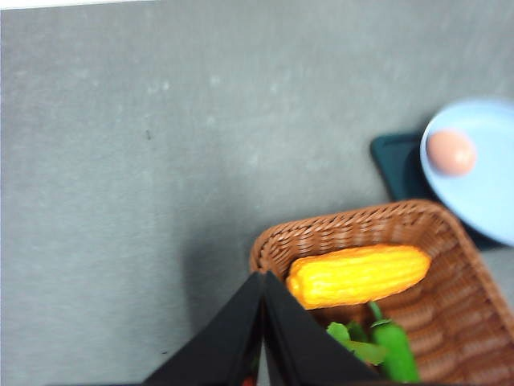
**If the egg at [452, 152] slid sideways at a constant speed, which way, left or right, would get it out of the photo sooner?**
Right

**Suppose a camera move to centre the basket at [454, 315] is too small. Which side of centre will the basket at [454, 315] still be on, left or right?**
Right

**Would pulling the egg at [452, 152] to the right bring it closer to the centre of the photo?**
No

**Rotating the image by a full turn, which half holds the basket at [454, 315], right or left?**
Right

